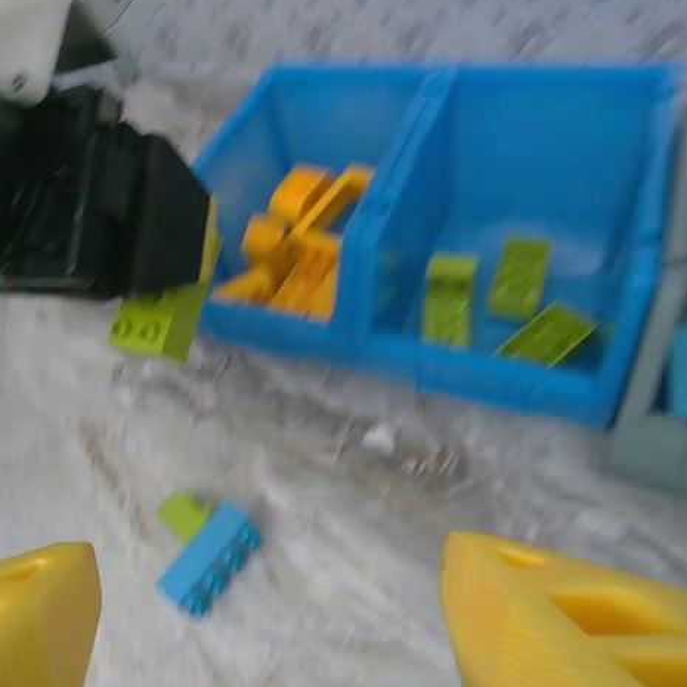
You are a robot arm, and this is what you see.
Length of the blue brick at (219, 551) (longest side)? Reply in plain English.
The longest visible dimension of the blue brick at (219, 551) is 6.0 centimeters.

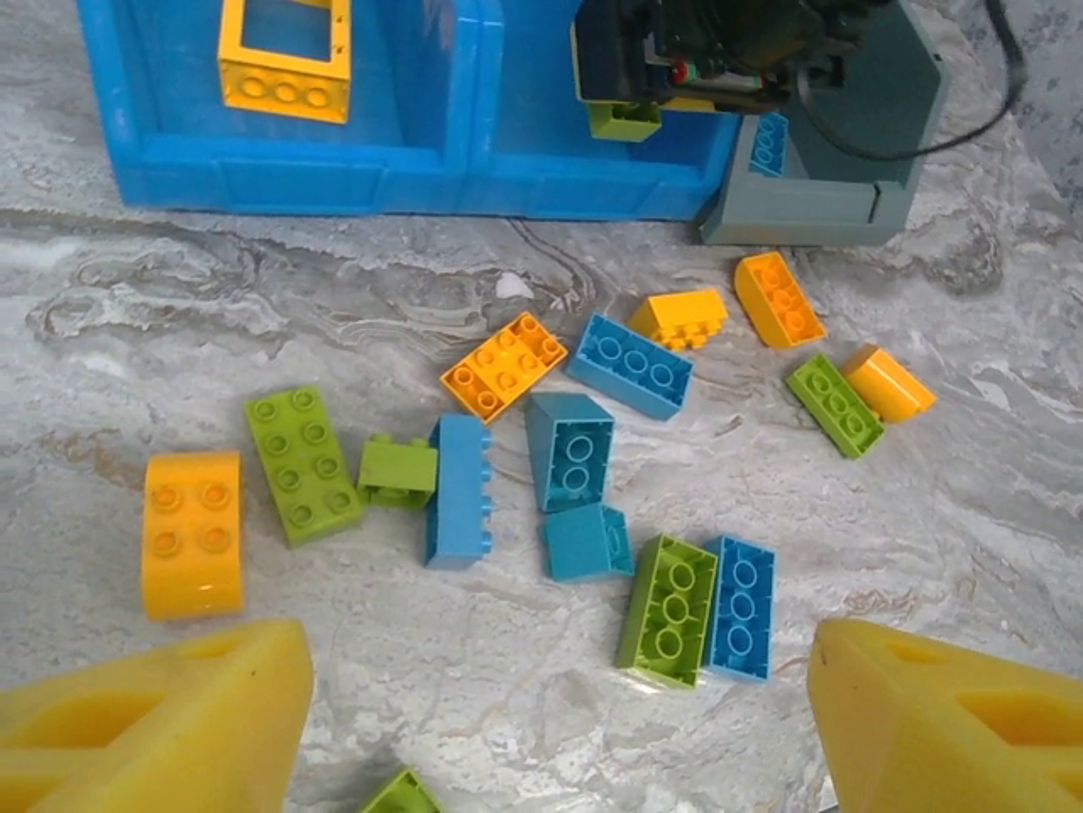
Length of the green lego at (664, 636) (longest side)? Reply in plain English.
The longest visible dimension of the green lego at (664, 636) is 6.4 centimeters.

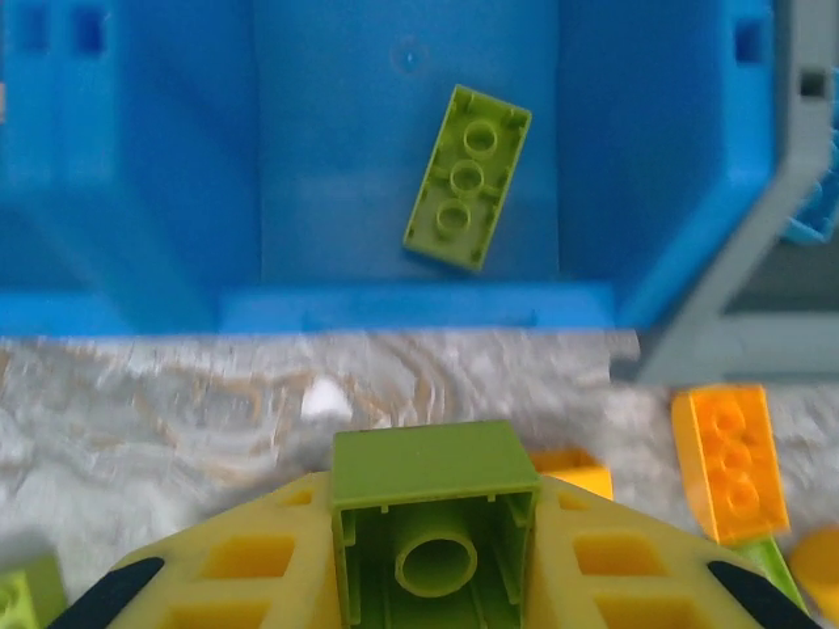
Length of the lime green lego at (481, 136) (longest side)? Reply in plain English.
The longest visible dimension of the lime green lego at (481, 136) is 6.4 centimeters.

